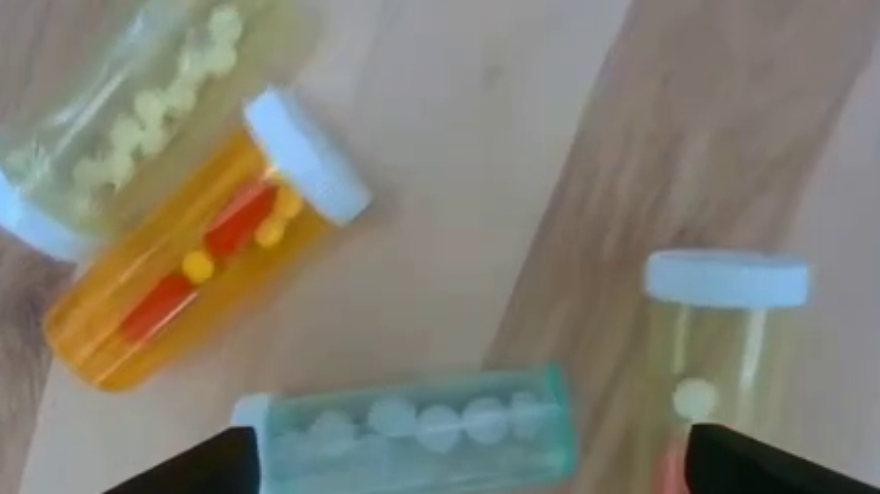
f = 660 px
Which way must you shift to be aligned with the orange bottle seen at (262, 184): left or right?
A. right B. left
B.

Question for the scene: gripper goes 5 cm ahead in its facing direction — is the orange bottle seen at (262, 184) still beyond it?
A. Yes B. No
B.

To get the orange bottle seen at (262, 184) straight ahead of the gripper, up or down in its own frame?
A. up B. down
A.

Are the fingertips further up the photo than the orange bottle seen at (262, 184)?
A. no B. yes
A.

